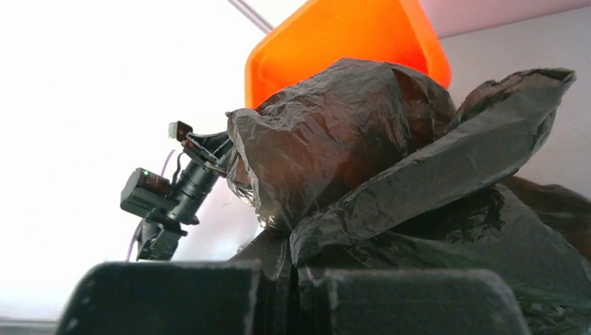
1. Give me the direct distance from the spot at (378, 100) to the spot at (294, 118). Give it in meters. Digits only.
0.035
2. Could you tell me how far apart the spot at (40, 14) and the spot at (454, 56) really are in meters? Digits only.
0.964
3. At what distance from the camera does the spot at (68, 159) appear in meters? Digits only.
0.723
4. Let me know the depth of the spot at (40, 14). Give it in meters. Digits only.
0.659
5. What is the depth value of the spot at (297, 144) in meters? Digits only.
0.111
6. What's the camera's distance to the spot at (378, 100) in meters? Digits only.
0.122
